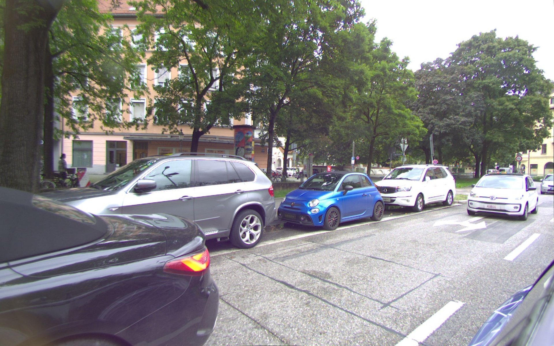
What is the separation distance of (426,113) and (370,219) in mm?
25461

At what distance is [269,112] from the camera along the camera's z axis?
14094 millimetres

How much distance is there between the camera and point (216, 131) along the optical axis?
29687mm

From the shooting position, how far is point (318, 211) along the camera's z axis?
703cm

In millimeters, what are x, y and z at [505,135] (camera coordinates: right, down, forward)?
(23769, -3347, 29367)

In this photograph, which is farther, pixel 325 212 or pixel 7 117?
pixel 7 117

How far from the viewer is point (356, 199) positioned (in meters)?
7.94

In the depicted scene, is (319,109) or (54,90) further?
(54,90)

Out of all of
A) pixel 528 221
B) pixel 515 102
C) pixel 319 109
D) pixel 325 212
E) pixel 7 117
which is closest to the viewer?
pixel 325 212

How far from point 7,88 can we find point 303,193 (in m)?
8.40

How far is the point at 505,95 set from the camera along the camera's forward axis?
29.3m

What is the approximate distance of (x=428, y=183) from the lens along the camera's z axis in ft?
37.0

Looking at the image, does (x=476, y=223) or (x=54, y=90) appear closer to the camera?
(x=476, y=223)

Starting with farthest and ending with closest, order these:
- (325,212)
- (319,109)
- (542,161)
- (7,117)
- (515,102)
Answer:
(542,161) → (515,102) → (319,109) → (7,117) → (325,212)

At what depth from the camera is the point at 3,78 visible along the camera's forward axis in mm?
7782

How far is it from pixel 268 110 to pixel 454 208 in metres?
10.3

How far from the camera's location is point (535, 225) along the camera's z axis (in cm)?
797

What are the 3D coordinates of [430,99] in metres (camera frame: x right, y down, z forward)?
(16.74, -7.22, 30.50)

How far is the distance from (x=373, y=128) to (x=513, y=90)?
67.2 feet

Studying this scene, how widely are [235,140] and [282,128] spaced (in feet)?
12.5

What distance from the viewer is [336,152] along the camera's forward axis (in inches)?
1850

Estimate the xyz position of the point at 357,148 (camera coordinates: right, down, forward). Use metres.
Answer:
(13.13, -3.20, 44.71)

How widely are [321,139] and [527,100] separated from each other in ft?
68.5
